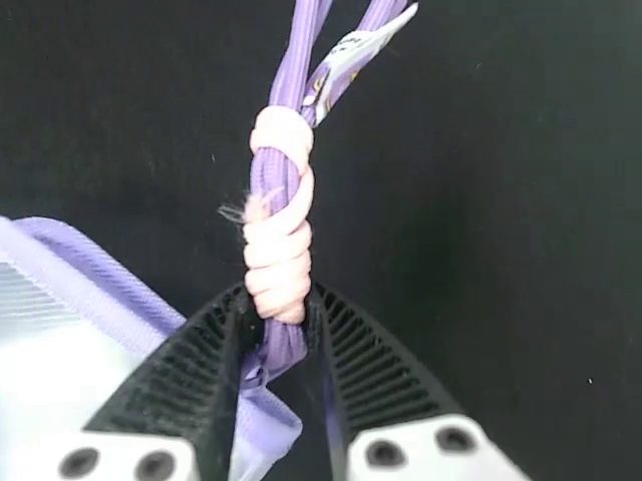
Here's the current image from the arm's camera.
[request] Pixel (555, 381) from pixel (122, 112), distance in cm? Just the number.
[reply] 24.3
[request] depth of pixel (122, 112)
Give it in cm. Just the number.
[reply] 21.0
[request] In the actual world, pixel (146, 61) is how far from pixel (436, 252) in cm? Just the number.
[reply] 16.8
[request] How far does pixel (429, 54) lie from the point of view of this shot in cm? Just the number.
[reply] 25.1
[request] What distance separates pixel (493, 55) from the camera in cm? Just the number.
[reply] 25.9
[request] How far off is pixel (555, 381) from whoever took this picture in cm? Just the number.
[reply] 22.5
